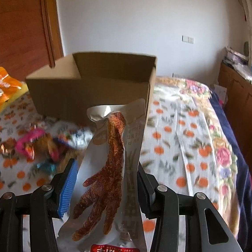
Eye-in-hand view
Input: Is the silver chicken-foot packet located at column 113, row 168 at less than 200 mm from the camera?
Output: Yep.
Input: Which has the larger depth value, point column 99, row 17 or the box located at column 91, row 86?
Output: point column 99, row 17
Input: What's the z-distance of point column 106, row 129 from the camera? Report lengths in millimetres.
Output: 129
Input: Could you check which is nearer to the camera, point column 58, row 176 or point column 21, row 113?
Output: point column 58, row 176
